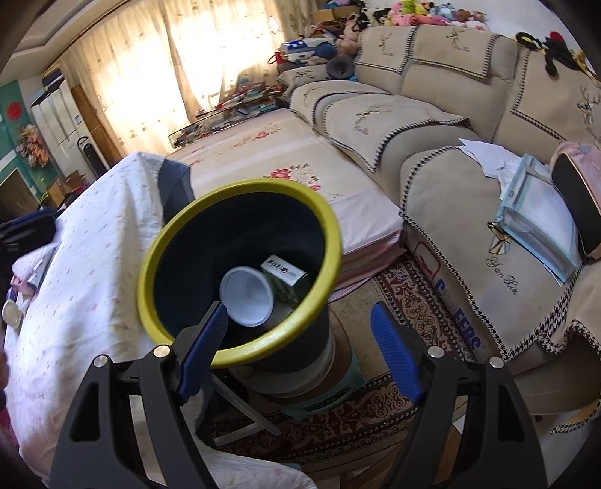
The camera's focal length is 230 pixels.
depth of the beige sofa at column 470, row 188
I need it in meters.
The depth is 0.484 meters.
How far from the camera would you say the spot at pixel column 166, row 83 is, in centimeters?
It's 184.7 centimeters away.
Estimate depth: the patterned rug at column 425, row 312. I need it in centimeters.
It's roughly 76.2 centimeters from the lens.
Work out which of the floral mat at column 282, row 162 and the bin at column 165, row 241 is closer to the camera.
The closer one is the bin.
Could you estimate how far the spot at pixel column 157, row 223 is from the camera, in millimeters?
327 millimeters, roughly.
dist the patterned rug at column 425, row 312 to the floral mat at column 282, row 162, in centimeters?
Roughly 109.2 centimeters in a straight line.
